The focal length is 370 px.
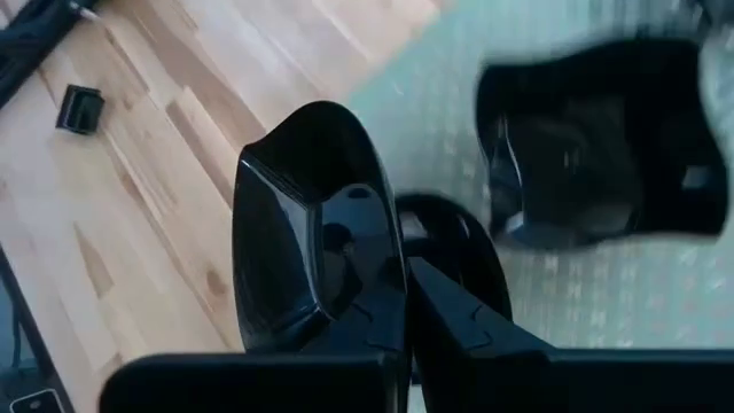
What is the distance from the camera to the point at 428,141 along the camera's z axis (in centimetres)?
20.6

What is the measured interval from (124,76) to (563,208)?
558mm

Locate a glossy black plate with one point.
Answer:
(304,218)

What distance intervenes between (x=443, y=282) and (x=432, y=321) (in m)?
0.014

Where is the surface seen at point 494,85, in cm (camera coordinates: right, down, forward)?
(5.5, -5.6, 17.0)

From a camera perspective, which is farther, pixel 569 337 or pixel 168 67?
pixel 168 67

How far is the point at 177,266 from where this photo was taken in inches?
16.87

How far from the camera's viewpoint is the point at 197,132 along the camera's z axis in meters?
0.444

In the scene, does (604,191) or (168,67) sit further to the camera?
(168,67)

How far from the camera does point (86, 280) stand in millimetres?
464

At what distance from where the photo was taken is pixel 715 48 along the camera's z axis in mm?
168

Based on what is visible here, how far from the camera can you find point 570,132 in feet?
0.557

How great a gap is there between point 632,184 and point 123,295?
51.8 cm

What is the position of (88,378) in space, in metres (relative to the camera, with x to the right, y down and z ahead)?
(-0.346, 0.207, 0.444)

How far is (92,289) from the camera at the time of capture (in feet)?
1.509

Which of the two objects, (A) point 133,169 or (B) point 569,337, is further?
(A) point 133,169

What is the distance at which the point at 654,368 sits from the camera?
35 millimetres

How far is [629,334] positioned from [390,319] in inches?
5.85
